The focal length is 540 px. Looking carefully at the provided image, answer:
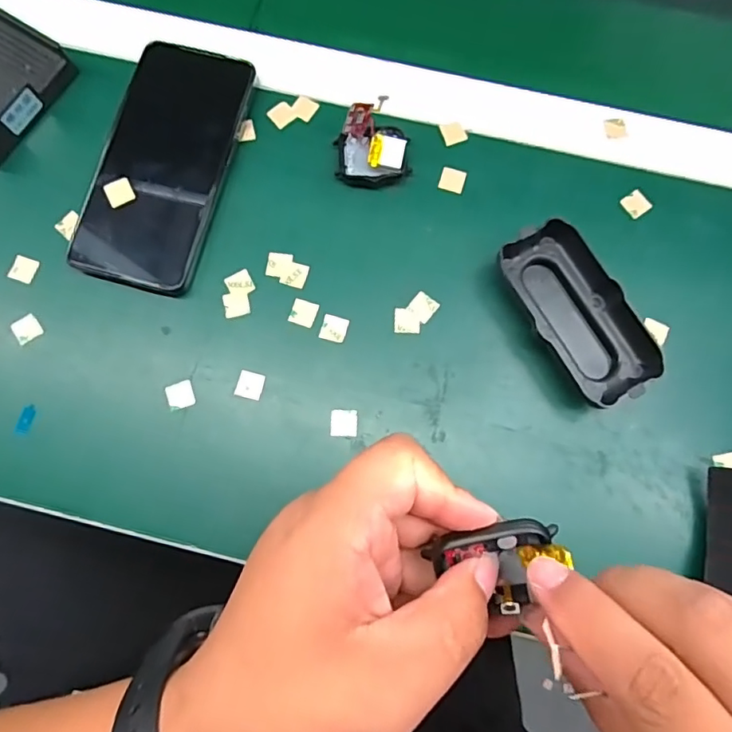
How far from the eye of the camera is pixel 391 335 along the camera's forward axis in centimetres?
33.2

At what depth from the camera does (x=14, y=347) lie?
1.087 ft

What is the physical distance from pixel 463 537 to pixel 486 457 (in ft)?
0.424

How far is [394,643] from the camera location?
0.164 meters

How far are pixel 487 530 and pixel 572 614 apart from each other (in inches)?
1.49

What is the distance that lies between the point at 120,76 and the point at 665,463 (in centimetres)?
43.4

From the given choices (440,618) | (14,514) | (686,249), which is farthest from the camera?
(14,514)

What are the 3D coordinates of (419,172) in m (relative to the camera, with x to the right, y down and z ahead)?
(0.035, -0.127, 0.353)

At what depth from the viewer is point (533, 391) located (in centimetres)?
32.9

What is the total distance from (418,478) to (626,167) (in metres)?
0.288

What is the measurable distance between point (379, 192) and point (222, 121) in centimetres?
11.1

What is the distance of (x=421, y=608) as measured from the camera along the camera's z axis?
17.6 centimetres

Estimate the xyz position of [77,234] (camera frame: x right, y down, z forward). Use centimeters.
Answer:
(-17.9, -8.2, 33.4)

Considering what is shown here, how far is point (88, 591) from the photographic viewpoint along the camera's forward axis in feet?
1.447

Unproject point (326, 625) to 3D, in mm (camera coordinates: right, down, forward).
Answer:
(-12, 78, 161)

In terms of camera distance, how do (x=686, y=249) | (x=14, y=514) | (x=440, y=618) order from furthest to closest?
1. (x=14, y=514)
2. (x=686, y=249)
3. (x=440, y=618)

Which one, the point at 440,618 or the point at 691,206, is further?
the point at 691,206

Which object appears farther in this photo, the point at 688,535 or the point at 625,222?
the point at 625,222

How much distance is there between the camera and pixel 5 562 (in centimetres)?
42.8

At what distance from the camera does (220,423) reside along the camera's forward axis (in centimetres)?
32.4

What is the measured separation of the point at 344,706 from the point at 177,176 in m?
0.313

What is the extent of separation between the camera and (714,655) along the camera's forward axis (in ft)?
0.488

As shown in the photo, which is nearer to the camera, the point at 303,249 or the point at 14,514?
the point at 303,249
